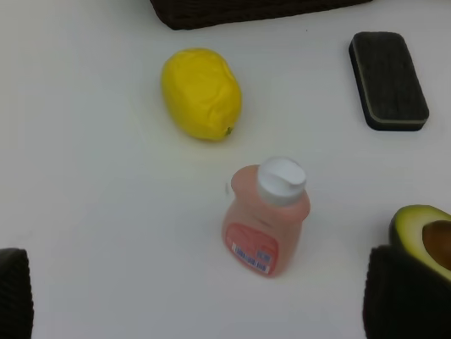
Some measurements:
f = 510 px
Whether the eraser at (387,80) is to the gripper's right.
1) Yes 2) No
1
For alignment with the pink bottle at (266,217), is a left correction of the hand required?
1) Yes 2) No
2
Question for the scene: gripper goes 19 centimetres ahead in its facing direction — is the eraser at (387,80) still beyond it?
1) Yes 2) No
1
